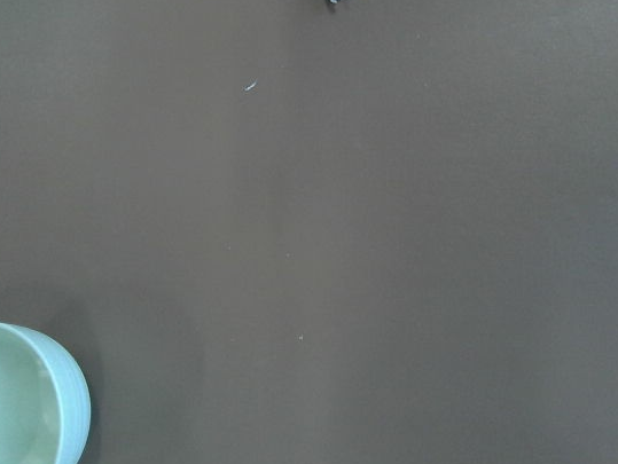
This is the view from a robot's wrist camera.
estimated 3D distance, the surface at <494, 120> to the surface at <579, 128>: 5 centimetres
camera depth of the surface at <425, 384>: 33 centimetres
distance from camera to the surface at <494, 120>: 33 centimetres
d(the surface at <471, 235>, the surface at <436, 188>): 4 centimetres
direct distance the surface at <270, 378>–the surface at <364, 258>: 10 centimetres
